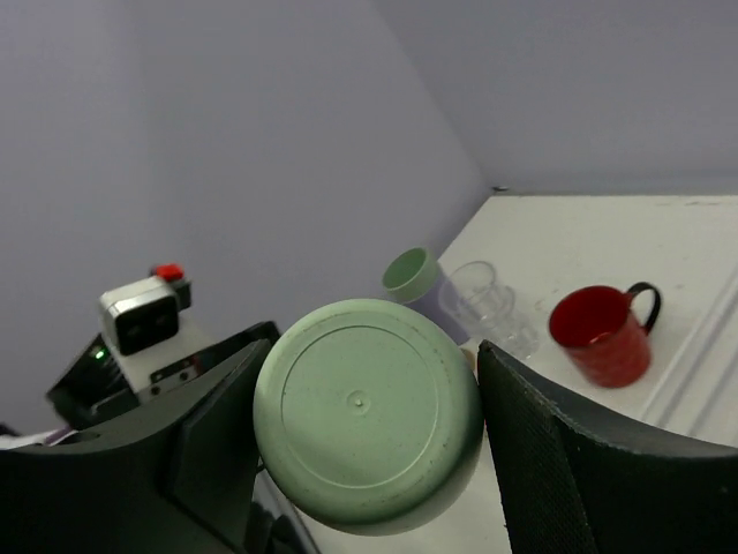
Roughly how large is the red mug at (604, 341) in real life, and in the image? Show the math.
Physical size ≈ 11.1 cm
Opposite edges: (604, 286), (604, 386)
Size in the image = 386 − 286 = 100 px
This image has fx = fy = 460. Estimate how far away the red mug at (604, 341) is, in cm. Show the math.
Distance = focal length × physical size ÷ size in the image = 460 × 11.1 ÷ 100 = 51.1 cm
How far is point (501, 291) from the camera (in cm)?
56.7
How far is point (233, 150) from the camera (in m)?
0.755
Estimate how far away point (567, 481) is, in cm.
7.3
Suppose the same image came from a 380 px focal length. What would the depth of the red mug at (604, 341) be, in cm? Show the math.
Distance = focal length × physical size ÷ size in the image = 380 × 11.1 ÷ 100 = 42.2 cm
